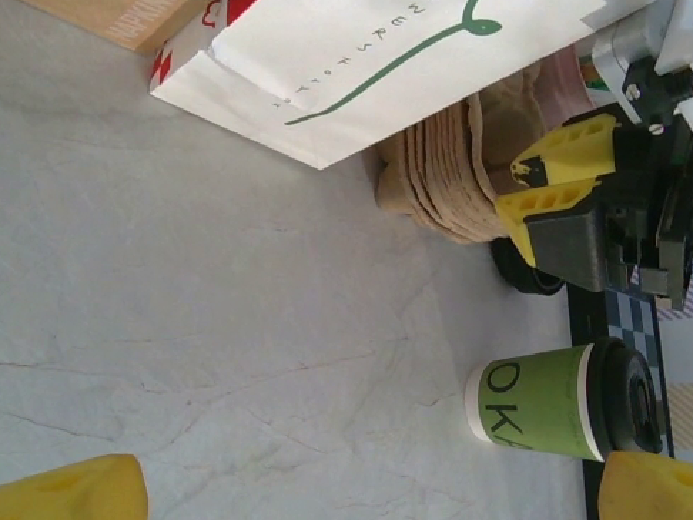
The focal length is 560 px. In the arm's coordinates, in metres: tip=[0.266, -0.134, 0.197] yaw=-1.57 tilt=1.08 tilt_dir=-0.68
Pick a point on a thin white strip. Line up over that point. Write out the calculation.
Thin white strip: pixel (585, 358)
Going straight down, the gripper lands at: (1, 463)
Gap right in the image ≈ 0.306 m
Gap up in the image ≈ 0.061 m
Image right, in the arm's axes = (cos(yaw), sin(yaw)) = (cos(-1.57), sin(-1.57)) = (0.001, -1.000)
Image up, in the arm's axes = (-sin(yaw), cos(yaw)) = (1.000, 0.001)
Move = gap right × image right + gap up × image up = 0.306 × (0.001, -1.000) + 0.061 × (1.000, 0.001) = (0.061, -0.306) m
Goal = tip + move = (0.266, -0.134) + (0.061, -0.306) = (0.327, -0.440) m
Distance to move = √(0.061² + (-0.306)²) = 0.312 m
Lined up before the move (within 0.02 m)? 0.312 ≥ 0.02, so no
